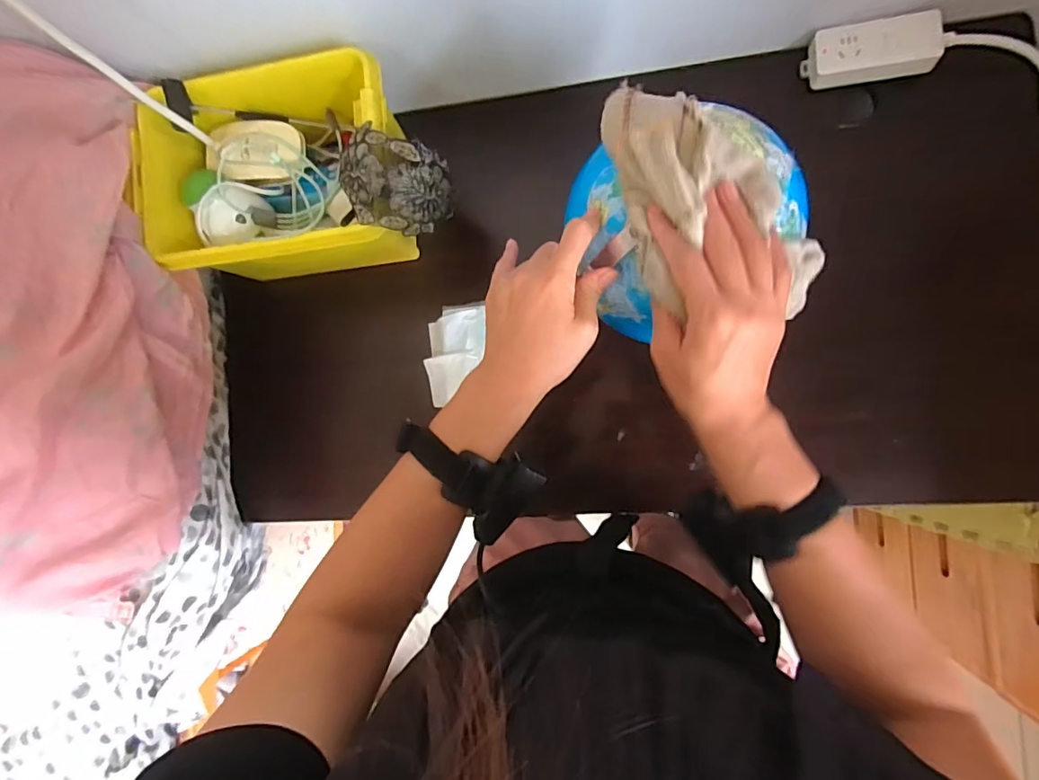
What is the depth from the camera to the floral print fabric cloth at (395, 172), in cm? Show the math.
Edges: (338, 179), (450, 179)
Real size parallel to the image plane ≈ 11.4 cm
Size in pixels = 450 − 338 = 112 px
Focal length ≈ 510 px
Distance = focal length × real size ÷ size in pixels = 510 × 11.4 ÷ 112 = 51.9 cm
